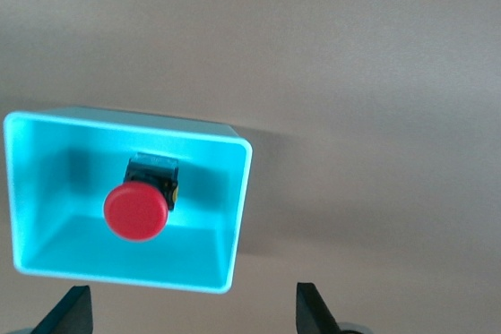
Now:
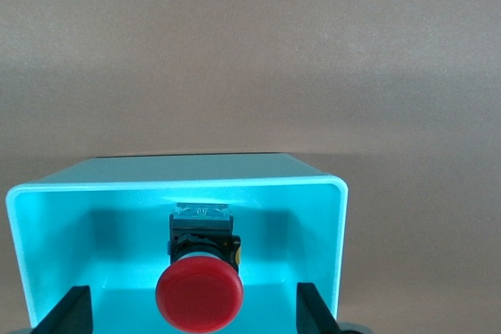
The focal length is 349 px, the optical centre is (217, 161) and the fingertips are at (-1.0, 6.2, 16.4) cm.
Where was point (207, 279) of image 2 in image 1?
[142, 200]
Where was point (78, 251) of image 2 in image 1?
[55, 176]
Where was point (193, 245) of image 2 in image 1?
[139, 179]
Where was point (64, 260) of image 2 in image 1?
[42, 179]
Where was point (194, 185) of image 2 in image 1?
[151, 132]
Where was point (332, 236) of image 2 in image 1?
[238, 188]
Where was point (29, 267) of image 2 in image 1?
[15, 175]
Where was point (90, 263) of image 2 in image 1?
[63, 190]
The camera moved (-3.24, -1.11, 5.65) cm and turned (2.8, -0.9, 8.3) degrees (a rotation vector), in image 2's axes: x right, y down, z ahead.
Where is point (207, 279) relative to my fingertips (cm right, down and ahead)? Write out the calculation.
Same point in image 1: (142, 200)
Lens distortion: small
Corrected for the turn = (142, 200) rotated by (-2.8, 0.9, -8.3) degrees = (155, 227)
Shift in x = 155 - 207 = -52 px
Pixels from centre = 155 - 217 = -62 px
Depth = (focal length * move right - pixels from centre * move ahead) / shift = (349 * (-3.24) - (-62) * 5.65) / (-52) = (-1130.76 - (-350.3)) / (-52) = -780.46 / (-52) = 15.0 cm
Right of the camera = (x - centre x) * depth / focal length = (207 - 217) * 15.0 / 349 = -0.4 cm
Down from the camera = (y - centre y) * depth / focal length = (279 - 161) * 15.0 / 349 = 5.1 cm
Offset = (right, down, depth) - fingertips = (-0.4, 5.1, 15.0) - (-1.0, 6.2, 16.4) = (0.6, -1.1, -1.4) cm
Would the fingertips close on that exact spot? maybe
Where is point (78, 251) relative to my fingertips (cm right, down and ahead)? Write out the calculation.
Same point in image 1: (55, 176)
Lens distortion: small
Corrected for the turn = (55, 176) rotated by (-2.8, 0.9, -8.3) degrees = (66, 216)
Shift in y = 216 - 251 = -35 px
Pixels from centre = 216 - 161 = 55 px
Depth = (focal length * move down - pixels from centre * move ahead) / shift = (349 * (-1.11) - 55 * 5.65) / (-35) = (-387.39 - 310.75) / (-35) = -698.14 / (-35) = 19.9 cm
Right of the camera = (x - centre x) * depth / focal length = (78 - 217) * 19.9 / 349 = -7.9 cm
Down from the camera = (y - centre y) * depth / focal length = (251 - 161) * 19.9 / 349 = 5.1 cm
Offset = (right, down, depth) - fingertips = (-7.9, 5.1, 19.9) - (-1.0, 6.2, 16.4) = (-6.9, -1.1, 3.5) cm
Would the fingertips close on that exact spot? no
